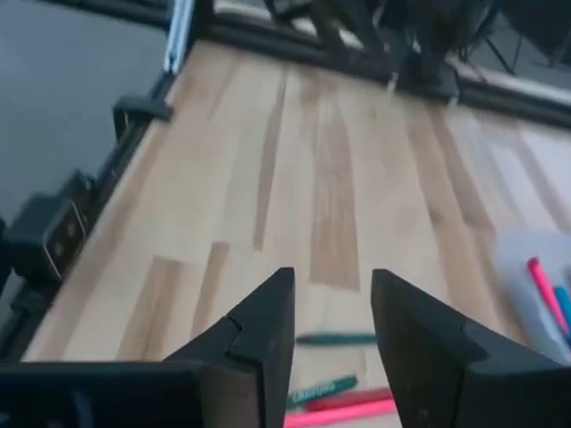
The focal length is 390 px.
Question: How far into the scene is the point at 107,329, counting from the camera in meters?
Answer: 0.272 m

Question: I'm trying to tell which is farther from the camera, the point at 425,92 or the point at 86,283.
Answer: the point at 425,92

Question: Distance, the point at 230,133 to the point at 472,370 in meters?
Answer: 0.424 m

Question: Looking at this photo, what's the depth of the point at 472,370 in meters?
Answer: 0.055 m

